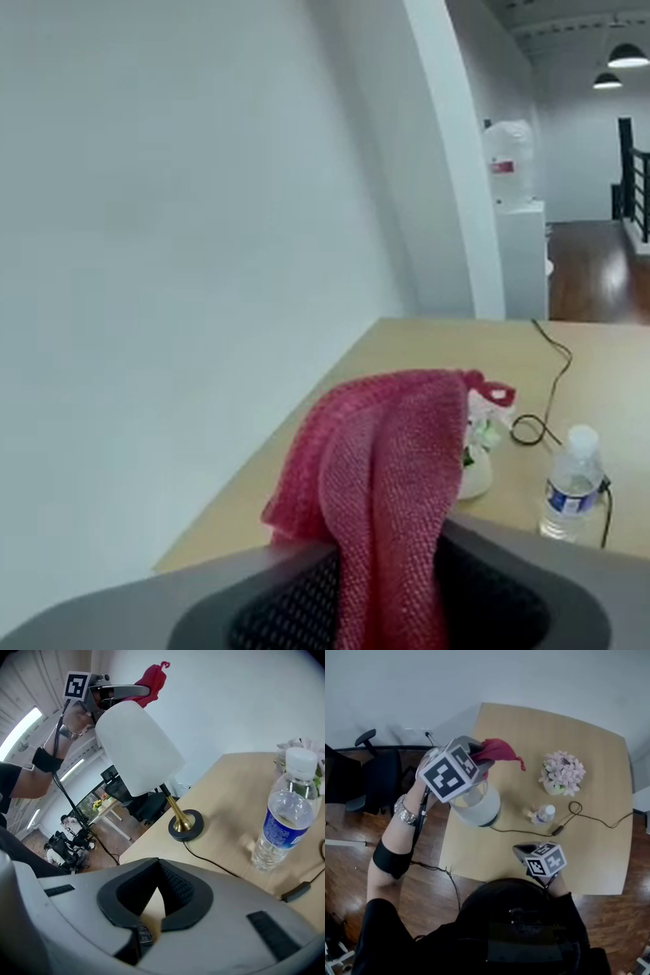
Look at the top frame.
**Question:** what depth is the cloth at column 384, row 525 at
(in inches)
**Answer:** About 3.2 in from the camera.

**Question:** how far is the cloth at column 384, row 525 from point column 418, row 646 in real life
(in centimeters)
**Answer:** It's about 4.0 cm.

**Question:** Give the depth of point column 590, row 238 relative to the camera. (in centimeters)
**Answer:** It's 283.5 cm away.

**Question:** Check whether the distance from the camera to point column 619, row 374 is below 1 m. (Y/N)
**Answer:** Y

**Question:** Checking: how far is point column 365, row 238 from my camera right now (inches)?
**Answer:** 42.9 in.

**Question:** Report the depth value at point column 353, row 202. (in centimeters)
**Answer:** About 103.9 cm from the camera.

